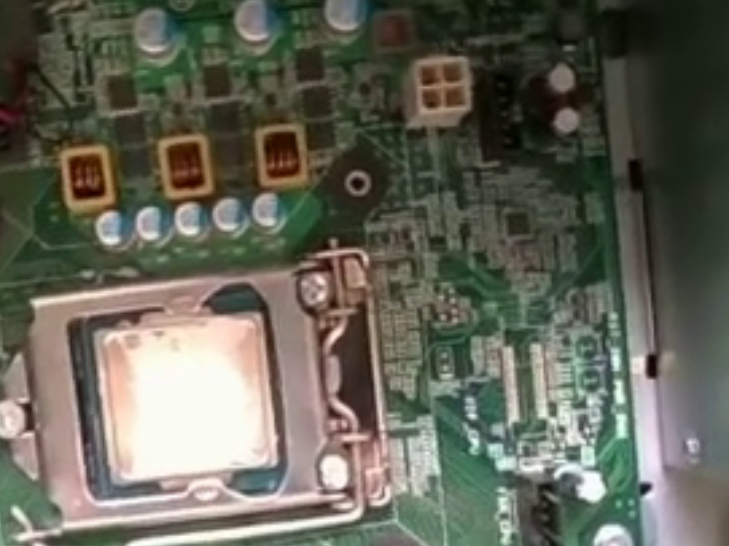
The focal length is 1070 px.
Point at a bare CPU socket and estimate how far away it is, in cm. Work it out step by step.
Pixel: (186, 396)
Opposite edges: (101, 404), (269, 384)
Apparent size = √((269 - 101)² + (404 - 384)²) = 169 px
Physical size ≈ 3.2 cm
Depth = focal length · physical size / apparent size = 1070 · 3.2 / 169 = 20.3 cm
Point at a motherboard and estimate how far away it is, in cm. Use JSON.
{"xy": [477, 316], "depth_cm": 20.8}
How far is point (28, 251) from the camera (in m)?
0.206
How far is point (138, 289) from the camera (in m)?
0.203
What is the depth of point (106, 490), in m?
0.206
